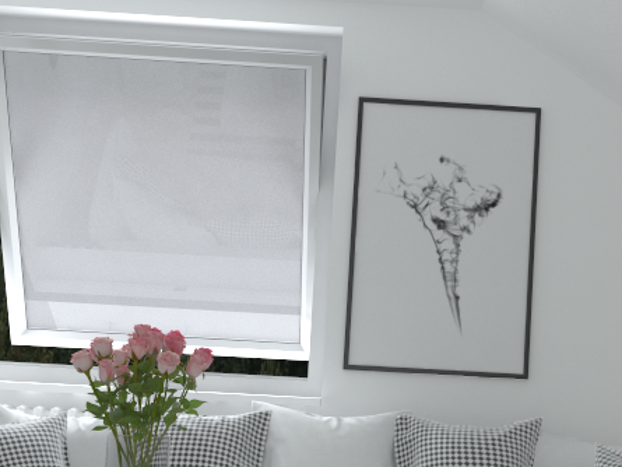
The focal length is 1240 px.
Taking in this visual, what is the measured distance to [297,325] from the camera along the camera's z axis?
5.31m

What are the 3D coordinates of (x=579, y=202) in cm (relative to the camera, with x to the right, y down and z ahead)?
(106, -13, 483)

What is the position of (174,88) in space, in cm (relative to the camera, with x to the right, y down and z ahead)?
(-53, -56, 495)

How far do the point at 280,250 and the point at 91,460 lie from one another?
1.26 metres

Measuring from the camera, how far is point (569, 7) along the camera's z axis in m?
4.29

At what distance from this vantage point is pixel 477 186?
485 centimetres

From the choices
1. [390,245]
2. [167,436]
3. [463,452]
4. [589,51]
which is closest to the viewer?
[167,436]

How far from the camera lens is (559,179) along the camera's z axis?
4846mm

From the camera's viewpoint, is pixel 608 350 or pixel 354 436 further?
pixel 608 350

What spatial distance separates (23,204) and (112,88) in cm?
64

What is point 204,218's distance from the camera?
203 inches

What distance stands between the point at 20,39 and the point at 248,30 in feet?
2.90

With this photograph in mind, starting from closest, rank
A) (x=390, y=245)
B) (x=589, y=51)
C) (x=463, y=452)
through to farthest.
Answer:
1. (x=463, y=452)
2. (x=589, y=51)
3. (x=390, y=245)

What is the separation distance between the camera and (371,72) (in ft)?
16.2

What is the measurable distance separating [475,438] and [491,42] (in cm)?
162

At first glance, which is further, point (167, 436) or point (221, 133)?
point (221, 133)

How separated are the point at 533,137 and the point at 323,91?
35.7 inches

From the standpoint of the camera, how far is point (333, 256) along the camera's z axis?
4.86m

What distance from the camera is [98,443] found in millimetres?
4393

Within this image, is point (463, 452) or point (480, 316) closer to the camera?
point (463, 452)

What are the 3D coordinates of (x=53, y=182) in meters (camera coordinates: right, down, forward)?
(-1.03, -0.20, 5.14)

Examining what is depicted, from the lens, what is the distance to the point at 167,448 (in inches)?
129

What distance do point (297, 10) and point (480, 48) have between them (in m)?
0.74
